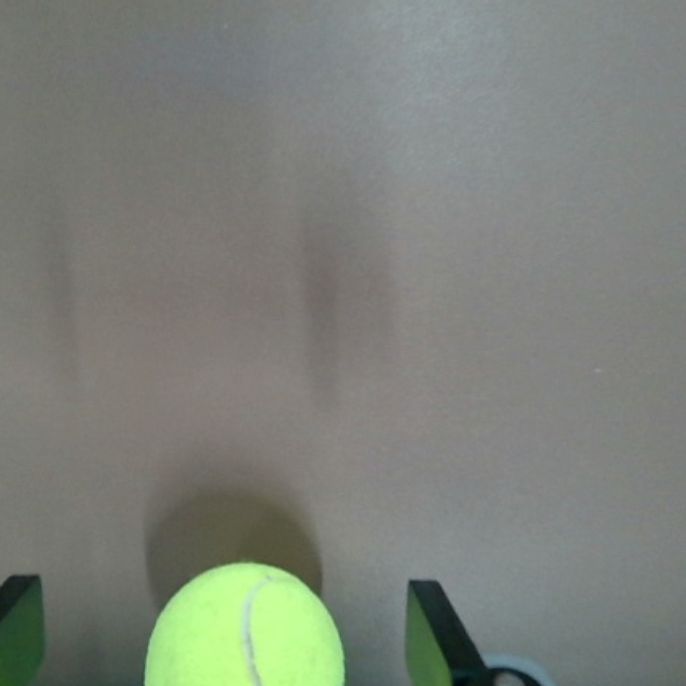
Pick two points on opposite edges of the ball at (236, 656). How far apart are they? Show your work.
Real size ≈ 6.1 cm
Opposite edges: (147, 656), (343, 656)
Apparent size = 343 - 147 = 196 px
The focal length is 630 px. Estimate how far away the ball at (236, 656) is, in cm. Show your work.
Depth = focal length × real size / apparent size = 630 × 6.1 / 196 = 19.6 cm
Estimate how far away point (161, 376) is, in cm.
23.0
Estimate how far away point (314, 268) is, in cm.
22.1
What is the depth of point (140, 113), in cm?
21.9
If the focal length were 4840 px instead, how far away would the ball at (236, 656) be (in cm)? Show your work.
Depth = focal length × real size / apparent size = 4840 × 6.1 / 196 = 150.6 cm
